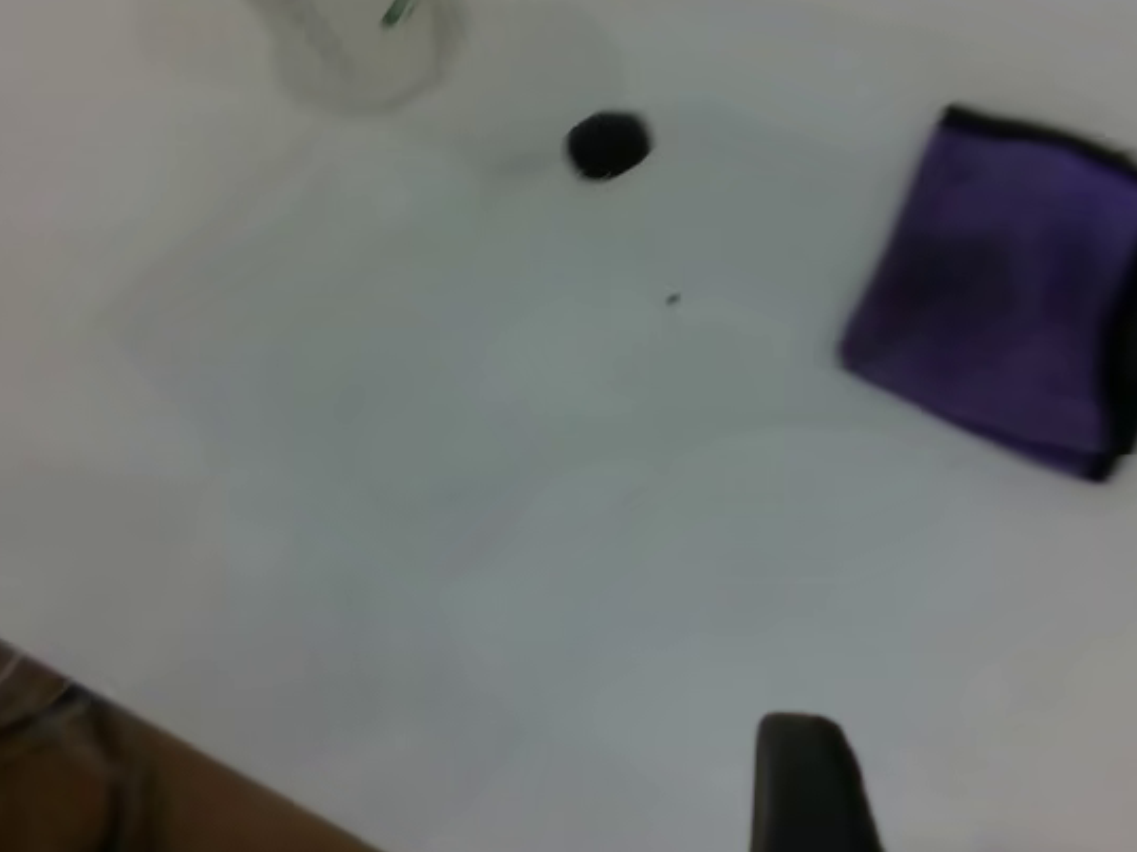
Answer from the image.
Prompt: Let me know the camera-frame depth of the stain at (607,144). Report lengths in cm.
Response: 54.7 cm

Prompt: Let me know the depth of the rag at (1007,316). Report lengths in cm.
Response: 48.3 cm

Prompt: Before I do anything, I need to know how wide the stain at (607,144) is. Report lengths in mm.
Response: 36 mm

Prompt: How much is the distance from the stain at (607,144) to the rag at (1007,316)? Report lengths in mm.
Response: 178 mm

